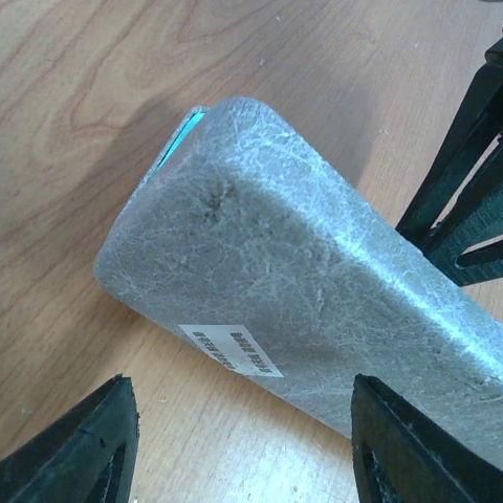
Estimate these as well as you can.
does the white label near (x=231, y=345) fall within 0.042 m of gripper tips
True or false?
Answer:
true
